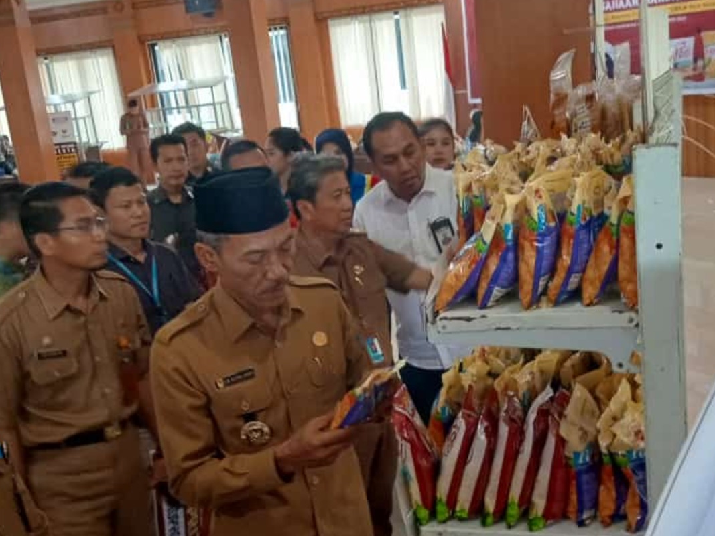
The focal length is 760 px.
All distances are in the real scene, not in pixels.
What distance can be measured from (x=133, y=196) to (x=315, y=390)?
148 cm

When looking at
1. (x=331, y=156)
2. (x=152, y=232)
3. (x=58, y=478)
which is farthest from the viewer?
(x=152, y=232)

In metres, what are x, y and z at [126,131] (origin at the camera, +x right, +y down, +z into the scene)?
(-3.48, -2.05, 11.47)

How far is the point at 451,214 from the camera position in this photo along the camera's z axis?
2622 millimetres

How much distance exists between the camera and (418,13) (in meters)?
13.7

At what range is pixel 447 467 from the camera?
1761 millimetres

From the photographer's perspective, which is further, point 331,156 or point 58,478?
point 331,156

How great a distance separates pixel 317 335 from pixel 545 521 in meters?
0.68

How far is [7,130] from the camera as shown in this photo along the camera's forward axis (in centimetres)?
1733

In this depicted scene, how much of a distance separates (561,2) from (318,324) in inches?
55.8

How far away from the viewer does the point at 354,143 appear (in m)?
13.4

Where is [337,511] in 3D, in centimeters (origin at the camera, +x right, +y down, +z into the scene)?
(-4, 50, 158)

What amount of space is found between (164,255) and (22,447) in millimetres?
886

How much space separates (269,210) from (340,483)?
0.59 metres

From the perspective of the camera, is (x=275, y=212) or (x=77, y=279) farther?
(x=77, y=279)

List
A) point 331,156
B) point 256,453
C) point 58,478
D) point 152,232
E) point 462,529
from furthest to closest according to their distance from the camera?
point 152,232 → point 331,156 → point 58,478 → point 462,529 → point 256,453

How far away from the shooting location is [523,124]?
2373 mm

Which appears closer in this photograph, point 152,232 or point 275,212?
point 275,212

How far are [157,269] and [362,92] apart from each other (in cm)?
1225

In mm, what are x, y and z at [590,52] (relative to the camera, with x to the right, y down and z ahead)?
(736, -682, 2400)

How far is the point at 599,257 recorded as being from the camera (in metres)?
1.47

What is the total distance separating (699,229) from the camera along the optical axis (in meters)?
6.49

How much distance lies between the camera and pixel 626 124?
190 cm
